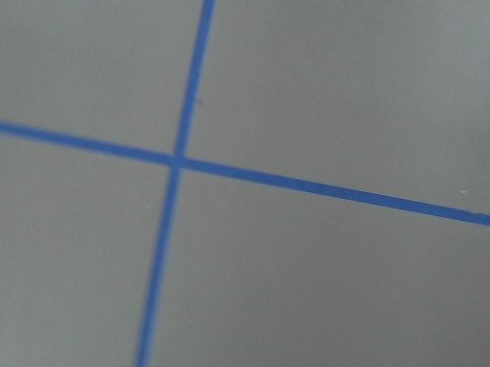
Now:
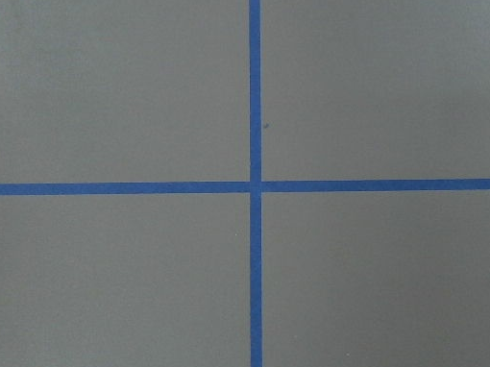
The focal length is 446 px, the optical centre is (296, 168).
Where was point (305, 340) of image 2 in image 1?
[193, 325]
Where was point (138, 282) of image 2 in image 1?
[38, 234]
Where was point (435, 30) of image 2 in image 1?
[393, 41]
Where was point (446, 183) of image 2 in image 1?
[370, 196]
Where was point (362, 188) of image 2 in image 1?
[285, 185]
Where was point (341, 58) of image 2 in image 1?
[292, 50]
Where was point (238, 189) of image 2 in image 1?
[158, 160]
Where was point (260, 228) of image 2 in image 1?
[173, 204]
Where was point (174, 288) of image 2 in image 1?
[72, 247]
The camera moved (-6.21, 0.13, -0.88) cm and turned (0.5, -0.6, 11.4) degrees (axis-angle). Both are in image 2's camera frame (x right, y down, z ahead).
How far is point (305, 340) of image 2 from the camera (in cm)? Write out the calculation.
Match in image 1: (193, 325)
Lens distortion: small
Corrected for the turn = (193, 325) rotated by (-0.5, 0.6, -11.4) degrees = (231, 346)
Disparity in x = 231 − 305 = -74 px
Pixels from centre = 231 − 296 = -65 px
Depth = (focal length × move right − pixels from centre × move ahead) ÷ disparity = (446 × (-6.21) − (-65) × (-0.88)) ÷ (-74) = (-2769.66 − 57.2) ÷ (-74) = -2826.86 ÷ (-74) = 38.2 cm
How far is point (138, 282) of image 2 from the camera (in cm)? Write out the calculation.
Match in image 1: (38, 234)
Lens distortion: small
Corrected for the turn = (38, 234) rotated by (-0.5, 0.6, -11.4) degrees = (62, 287)
Disparity in x = 62 − 138 = -76 px
Pixels from centre = 62 − 296 = -234 px
Depth = (focal length × move right − pixels from centre × move ahead) ÷ disparity = (446 × (-6.21) − (-234) × (-0.88)) ÷ (-76) = (-2769.66 − 205.92) ÷ (-76) = -2975.58 ÷ (-76) = 39.2 cm
